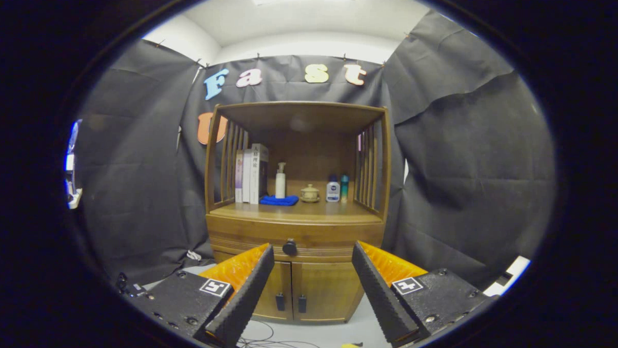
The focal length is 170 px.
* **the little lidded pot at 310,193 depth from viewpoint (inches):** 27.8
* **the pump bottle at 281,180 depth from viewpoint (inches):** 29.1
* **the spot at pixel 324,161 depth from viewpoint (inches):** 30.9
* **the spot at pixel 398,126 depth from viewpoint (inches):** 39.5
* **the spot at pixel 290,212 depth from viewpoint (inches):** 21.2
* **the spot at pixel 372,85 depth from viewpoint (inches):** 42.3
